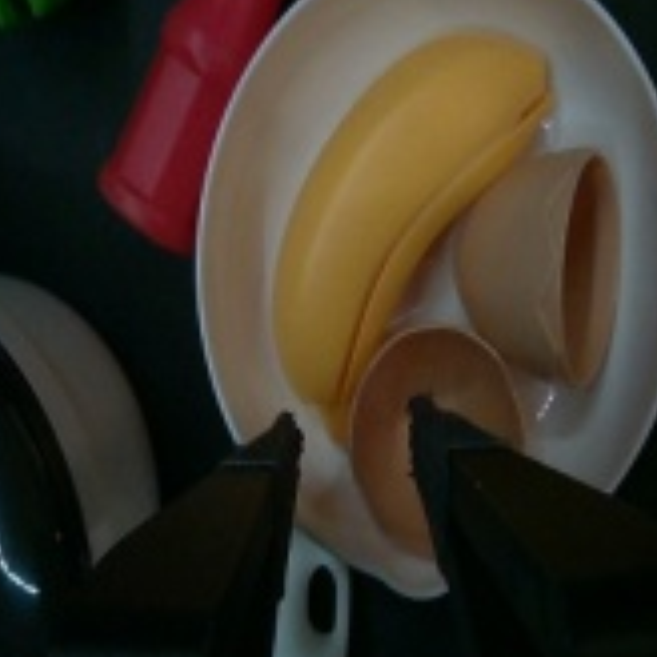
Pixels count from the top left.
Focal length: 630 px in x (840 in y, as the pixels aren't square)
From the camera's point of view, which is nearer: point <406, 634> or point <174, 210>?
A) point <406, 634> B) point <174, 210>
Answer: B) point <174, 210>
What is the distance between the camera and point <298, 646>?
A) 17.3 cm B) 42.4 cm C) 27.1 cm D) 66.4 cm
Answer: A) 17.3 cm
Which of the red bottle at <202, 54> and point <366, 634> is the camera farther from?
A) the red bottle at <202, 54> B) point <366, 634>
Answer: B) point <366, 634>
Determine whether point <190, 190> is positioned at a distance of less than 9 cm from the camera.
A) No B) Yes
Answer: A) No
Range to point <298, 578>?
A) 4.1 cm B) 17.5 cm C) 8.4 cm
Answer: B) 17.5 cm
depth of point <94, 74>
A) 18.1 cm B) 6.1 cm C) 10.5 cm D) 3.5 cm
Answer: A) 18.1 cm
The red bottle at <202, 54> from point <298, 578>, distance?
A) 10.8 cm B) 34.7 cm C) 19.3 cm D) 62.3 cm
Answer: A) 10.8 cm
